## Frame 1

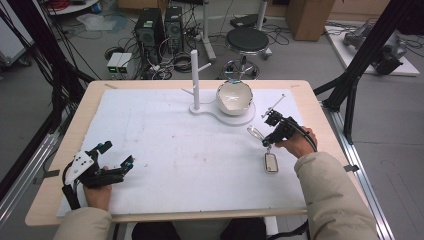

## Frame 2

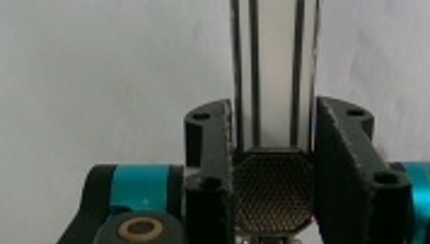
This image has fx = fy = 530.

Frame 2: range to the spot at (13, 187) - 15.6 cm
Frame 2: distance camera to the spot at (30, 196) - 15.5 cm
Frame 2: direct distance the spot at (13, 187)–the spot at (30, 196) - 0.6 cm
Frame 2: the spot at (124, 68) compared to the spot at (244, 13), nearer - the spot at (244, 13)
